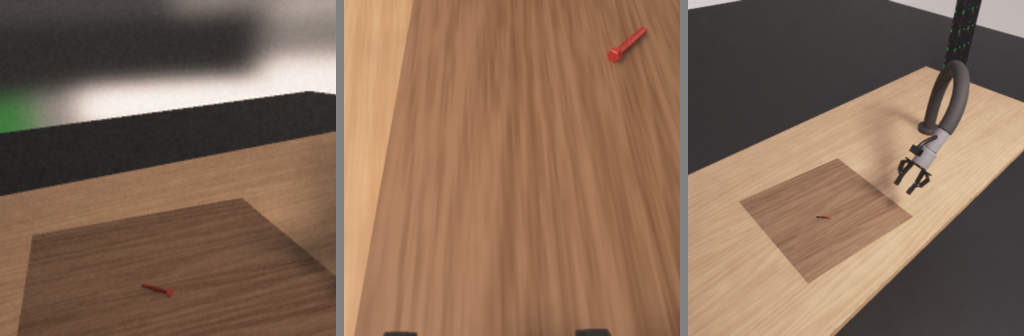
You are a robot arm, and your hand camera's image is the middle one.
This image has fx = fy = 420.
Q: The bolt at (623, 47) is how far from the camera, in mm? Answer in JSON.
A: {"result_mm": 310}
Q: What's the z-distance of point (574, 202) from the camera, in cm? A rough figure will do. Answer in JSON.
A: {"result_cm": 24}
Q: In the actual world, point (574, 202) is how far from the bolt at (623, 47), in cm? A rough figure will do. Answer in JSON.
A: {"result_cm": 14}
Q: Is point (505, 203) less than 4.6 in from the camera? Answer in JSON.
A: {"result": false}
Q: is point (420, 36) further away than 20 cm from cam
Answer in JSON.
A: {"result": true}
